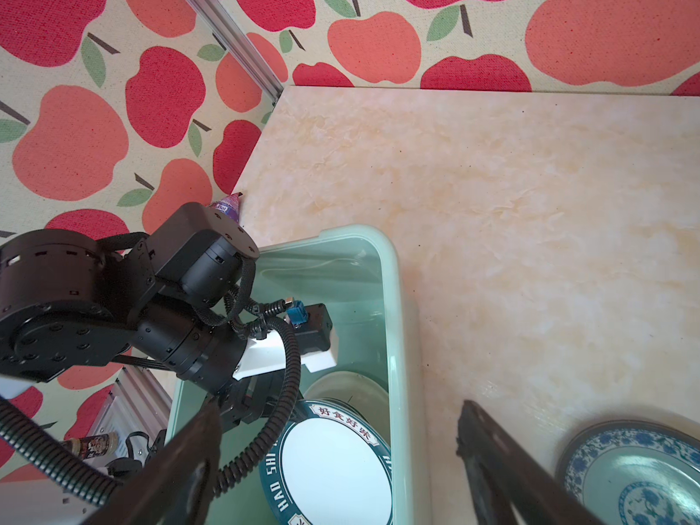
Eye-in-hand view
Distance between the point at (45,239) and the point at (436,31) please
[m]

0.531 metres.

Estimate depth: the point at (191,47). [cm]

59.2 centimetres.

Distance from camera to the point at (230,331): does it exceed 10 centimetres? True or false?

True.

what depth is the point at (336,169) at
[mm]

572 millimetres.

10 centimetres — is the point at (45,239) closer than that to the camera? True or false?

False.

